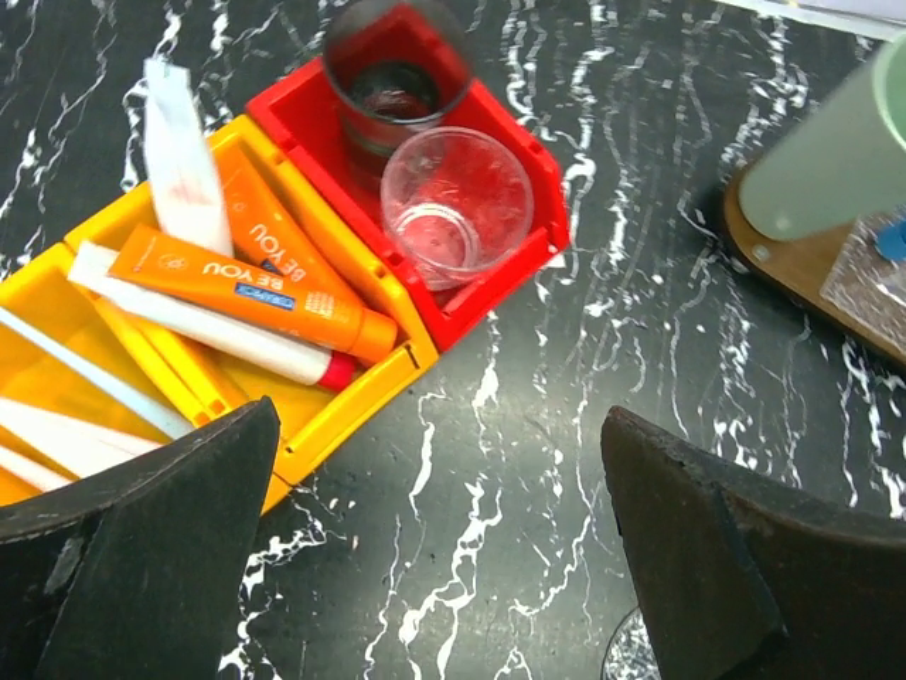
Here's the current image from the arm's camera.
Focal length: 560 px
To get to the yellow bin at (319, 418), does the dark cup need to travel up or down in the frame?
down
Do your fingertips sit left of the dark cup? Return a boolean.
false
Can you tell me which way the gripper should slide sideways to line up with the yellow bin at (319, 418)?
left
